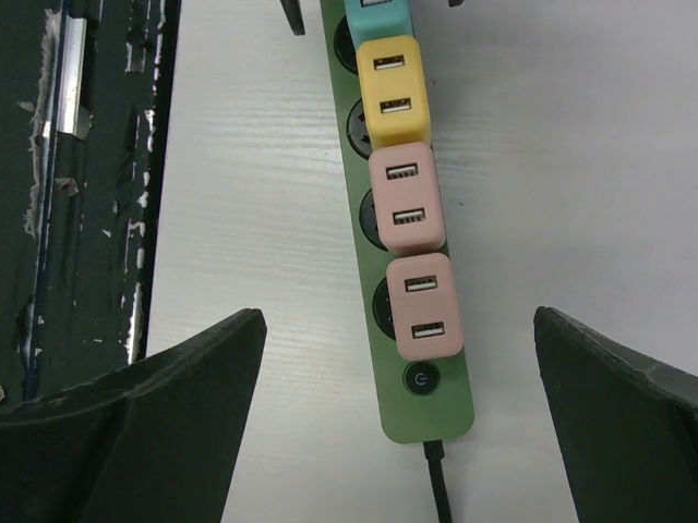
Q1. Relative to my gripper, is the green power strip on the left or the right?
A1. Right, as far as I can tell.

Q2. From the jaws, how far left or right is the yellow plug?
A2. About 2 mm to the left.

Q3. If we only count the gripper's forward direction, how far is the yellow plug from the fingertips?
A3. The yellow plug: 92 mm.

